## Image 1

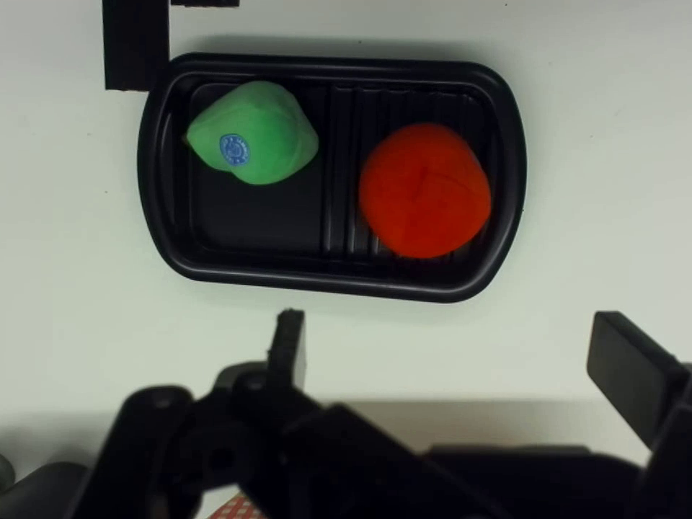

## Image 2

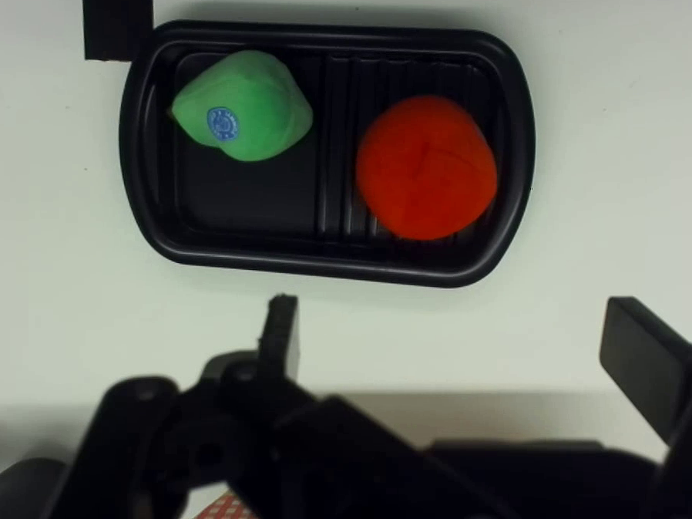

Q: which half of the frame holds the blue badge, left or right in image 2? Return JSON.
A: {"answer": "left"}
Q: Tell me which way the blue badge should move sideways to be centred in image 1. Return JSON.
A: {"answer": "right"}
